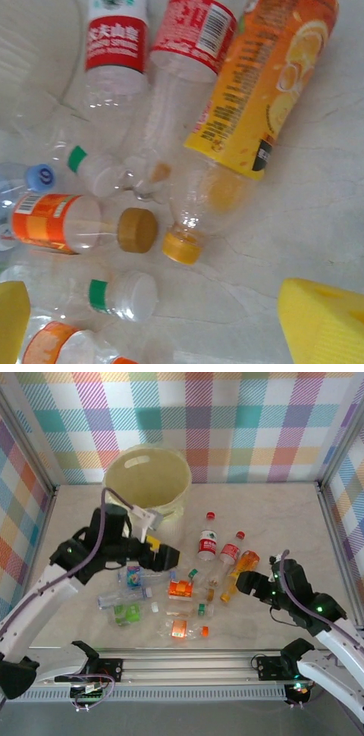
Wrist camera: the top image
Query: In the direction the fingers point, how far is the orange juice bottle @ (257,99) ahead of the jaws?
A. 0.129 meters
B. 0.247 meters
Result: A
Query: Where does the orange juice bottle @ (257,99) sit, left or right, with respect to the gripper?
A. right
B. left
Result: A
